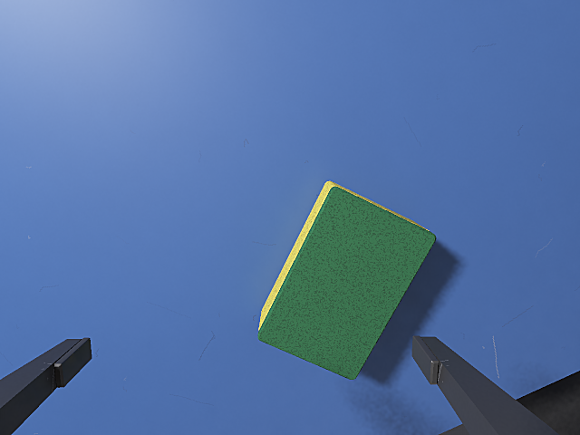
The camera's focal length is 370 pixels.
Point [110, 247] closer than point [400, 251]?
no
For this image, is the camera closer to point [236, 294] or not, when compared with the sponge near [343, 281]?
no
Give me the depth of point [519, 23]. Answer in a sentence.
Judging by eye, point [519, 23] is 213mm from the camera.
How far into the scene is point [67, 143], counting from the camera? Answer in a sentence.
In camera coordinates, point [67, 143] has a depth of 225mm.
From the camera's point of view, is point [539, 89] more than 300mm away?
no
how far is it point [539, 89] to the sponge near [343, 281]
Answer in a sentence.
Measured in 3D, the distance from point [539, 89] to the sponge near [343, 281] is 166mm.
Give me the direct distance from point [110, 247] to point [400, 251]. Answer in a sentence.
A string stretched from point [110, 247] to point [400, 251] would measure 182mm.
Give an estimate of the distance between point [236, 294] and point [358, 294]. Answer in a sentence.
In the real scene, point [236, 294] and point [358, 294] are separated by 84mm, point to point.
